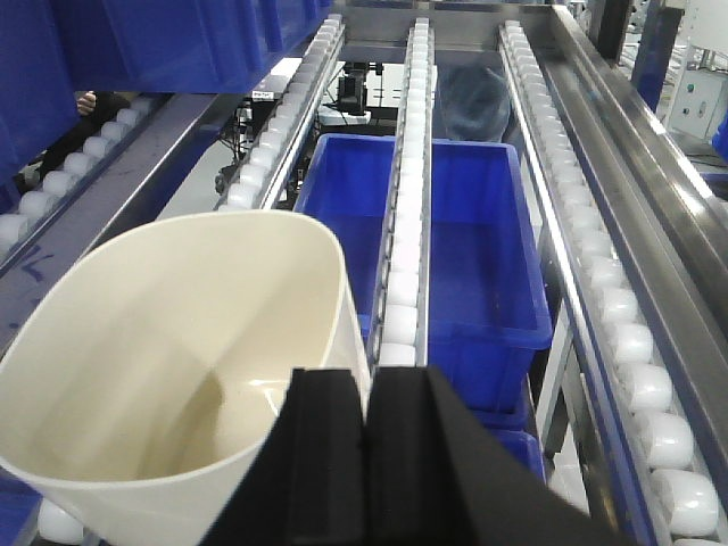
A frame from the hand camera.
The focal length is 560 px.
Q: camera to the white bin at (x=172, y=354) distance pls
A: around 29.3 cm
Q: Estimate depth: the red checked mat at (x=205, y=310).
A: There isn't a red checked mat in this view.
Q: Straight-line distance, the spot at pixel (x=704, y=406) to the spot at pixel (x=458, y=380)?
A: around 38.9 cm
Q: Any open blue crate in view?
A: yes
